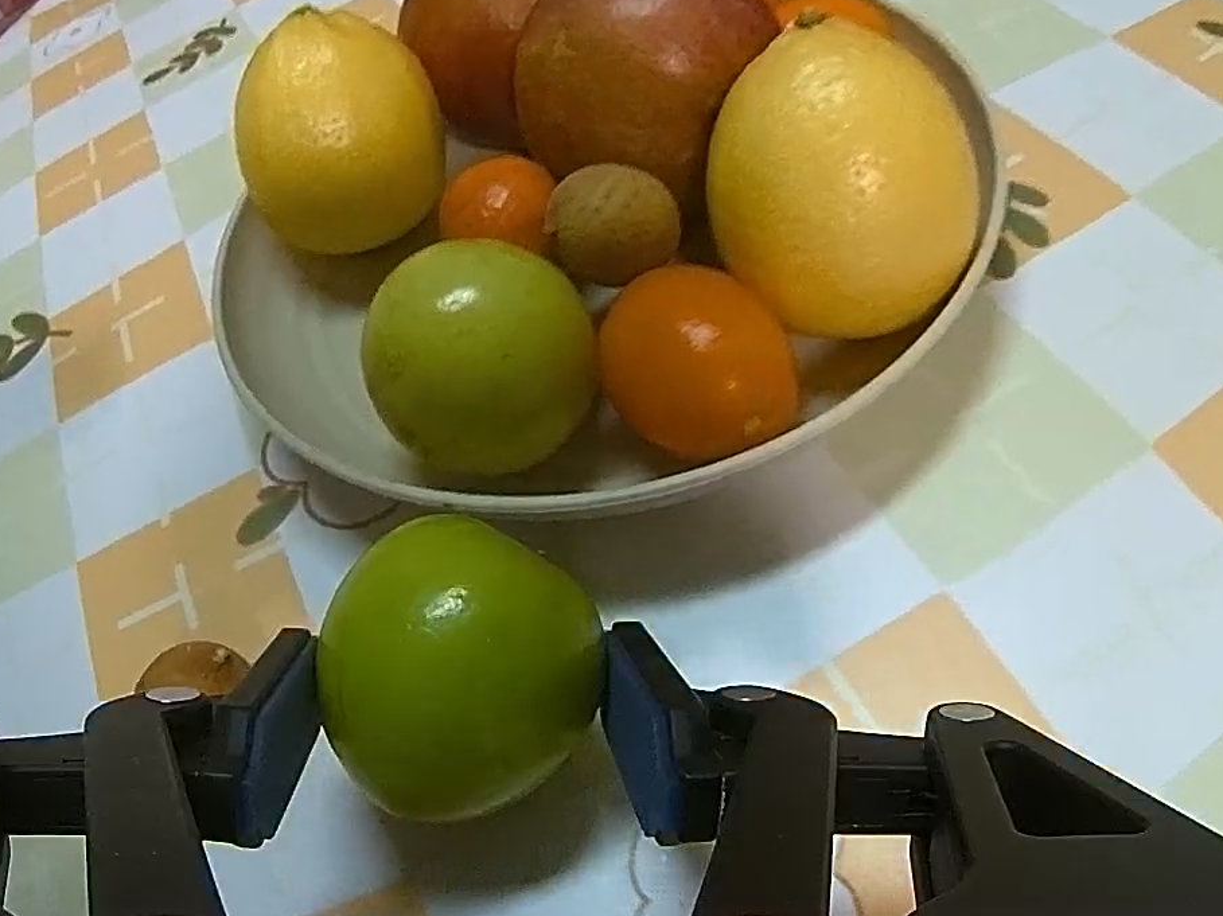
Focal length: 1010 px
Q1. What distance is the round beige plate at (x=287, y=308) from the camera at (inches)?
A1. Approx. 10.4 in.

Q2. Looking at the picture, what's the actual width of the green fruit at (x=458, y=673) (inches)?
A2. Approx. 1.5 in.

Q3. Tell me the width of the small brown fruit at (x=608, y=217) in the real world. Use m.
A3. Approx. 0.026 m.

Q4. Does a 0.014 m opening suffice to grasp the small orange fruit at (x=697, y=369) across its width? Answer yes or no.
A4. No.

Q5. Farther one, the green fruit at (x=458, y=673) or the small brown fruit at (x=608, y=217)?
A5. The small brown fruit.

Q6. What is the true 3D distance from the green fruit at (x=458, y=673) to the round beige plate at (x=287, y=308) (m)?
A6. Approx. 0.160 m.

